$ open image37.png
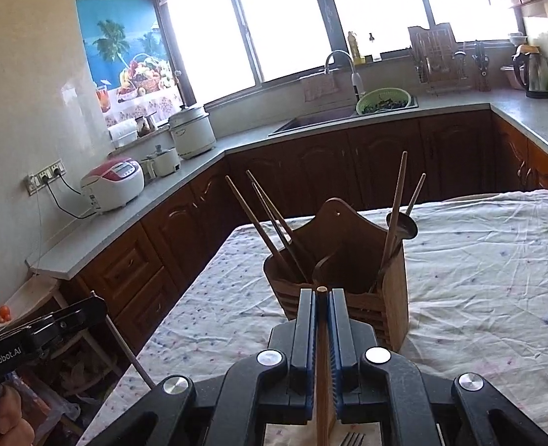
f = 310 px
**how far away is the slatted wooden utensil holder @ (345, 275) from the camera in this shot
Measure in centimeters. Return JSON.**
{"estimate_cm": 33.0}

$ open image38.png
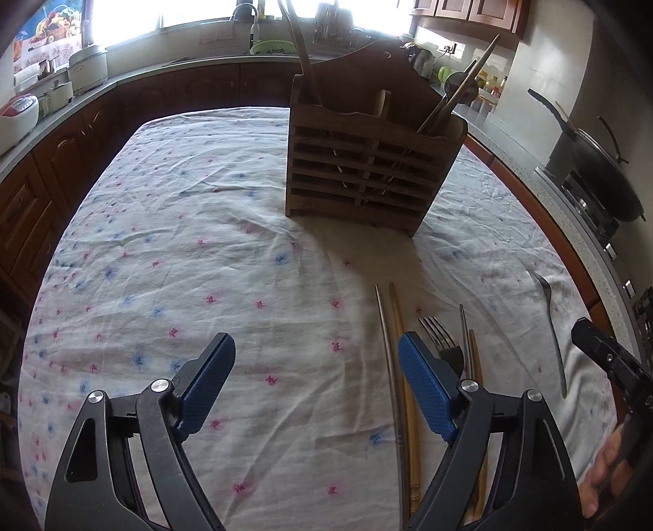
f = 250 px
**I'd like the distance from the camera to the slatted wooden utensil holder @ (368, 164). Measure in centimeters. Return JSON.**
{"estimate_cm": 20.0}

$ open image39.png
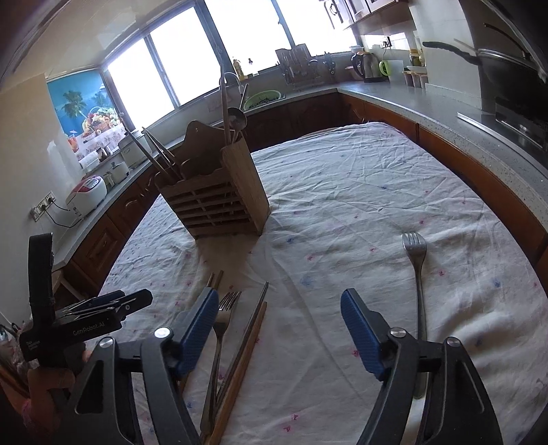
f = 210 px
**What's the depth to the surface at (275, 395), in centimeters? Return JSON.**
{"estimate_cm": 14.7}

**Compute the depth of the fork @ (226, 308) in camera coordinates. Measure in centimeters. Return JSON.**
{"estimate_cm": 23.4}

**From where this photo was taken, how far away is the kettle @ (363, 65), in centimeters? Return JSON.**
{"estimate_cm": 99.5}

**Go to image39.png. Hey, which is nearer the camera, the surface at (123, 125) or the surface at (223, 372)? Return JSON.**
{"estimate": "surface at (223, 372)"}

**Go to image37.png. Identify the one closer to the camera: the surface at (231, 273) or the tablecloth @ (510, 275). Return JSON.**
{"estimate": "tablecloth @ (510, 275)"}

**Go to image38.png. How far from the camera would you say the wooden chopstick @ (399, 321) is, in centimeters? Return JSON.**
{"estimate_cm": 19.1}

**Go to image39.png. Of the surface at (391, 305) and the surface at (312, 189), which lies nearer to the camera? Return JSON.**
{"estimate": "surface at (391, 305)"}

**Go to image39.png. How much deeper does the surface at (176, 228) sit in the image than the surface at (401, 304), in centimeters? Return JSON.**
{"estimate_cm": 25.0}

